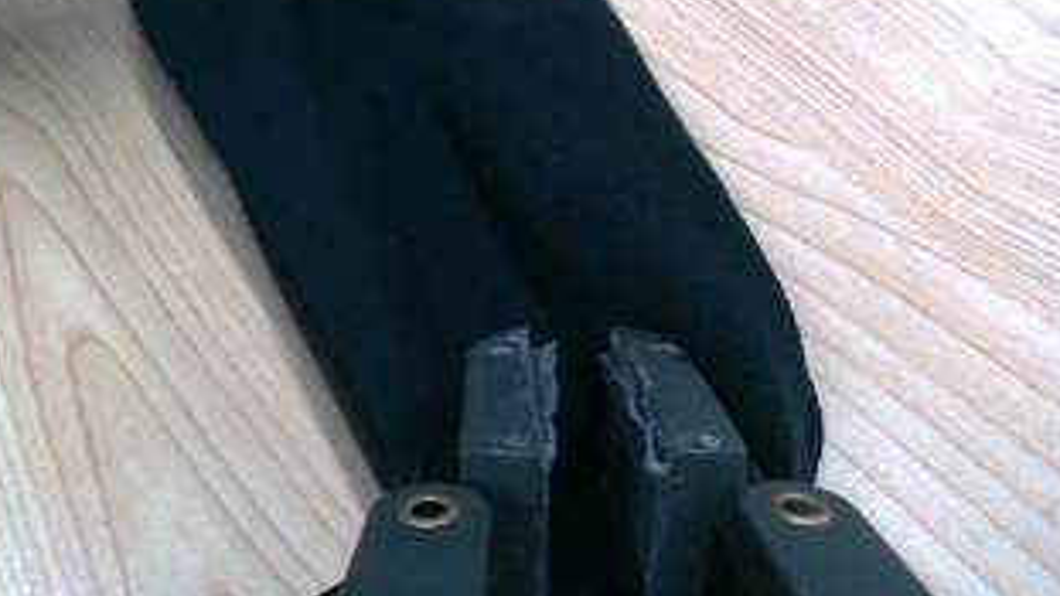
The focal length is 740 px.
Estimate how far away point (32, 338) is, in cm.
13.5
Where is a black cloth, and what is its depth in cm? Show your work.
Pixel: (478, 189)
Edge pixels: (303, 336), (687, 136)
Size in the image = √((687 - 303)² + (336 - 136)²) = 433 px
Actual size ≈ 7.1 cm
Distance = focal length × actual size / size in the image = 740 × 7.1 / 433 = 12.1 cm
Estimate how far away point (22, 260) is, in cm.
14.5
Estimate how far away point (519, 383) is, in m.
0.086
